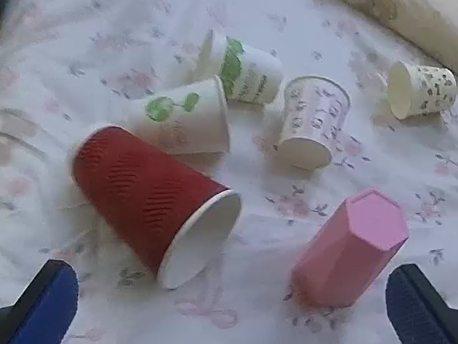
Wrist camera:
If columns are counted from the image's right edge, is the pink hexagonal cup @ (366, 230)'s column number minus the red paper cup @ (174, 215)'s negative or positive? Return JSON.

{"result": "negative"}

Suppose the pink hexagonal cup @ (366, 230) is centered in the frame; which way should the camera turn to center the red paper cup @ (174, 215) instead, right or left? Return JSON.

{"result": "left"}

